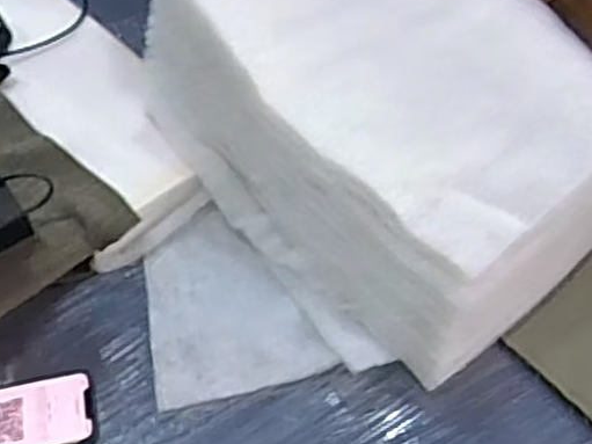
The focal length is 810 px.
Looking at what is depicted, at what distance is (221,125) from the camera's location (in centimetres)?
91.5

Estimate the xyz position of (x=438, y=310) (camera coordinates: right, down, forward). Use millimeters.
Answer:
(142, 88, 800)

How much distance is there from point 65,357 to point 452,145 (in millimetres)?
460

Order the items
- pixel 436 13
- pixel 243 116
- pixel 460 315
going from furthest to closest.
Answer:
pixel 436 13 > pixel 243 116 > pixel 460 315

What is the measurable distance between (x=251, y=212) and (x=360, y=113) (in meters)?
0.168

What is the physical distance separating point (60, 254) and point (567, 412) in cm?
56.0

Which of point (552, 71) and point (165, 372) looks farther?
point (552, 71)

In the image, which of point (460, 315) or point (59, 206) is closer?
point (460, 315)

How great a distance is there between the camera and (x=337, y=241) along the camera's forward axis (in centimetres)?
85.3

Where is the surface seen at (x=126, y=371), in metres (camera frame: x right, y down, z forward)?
(-0.172, 0.153, 0.853)

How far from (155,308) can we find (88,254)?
0.308 ft

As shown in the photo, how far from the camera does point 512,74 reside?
37.18 inches

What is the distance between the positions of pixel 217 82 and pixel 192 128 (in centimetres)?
7.1

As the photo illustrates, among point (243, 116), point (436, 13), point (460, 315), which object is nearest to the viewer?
point (460, 315)

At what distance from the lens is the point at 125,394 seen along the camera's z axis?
0.838m

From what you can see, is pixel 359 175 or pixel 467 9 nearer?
pixel 359 175

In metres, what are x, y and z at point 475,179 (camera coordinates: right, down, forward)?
(0.187, -0.045, 0.834)

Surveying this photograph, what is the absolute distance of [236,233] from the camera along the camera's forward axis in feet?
3.082

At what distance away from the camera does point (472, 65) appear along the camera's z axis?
955 mm

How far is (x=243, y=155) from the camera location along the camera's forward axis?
910 millimetres

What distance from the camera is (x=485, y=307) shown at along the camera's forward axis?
32.06 inches

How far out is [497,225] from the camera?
813 mm

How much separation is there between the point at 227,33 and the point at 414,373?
0.408 m
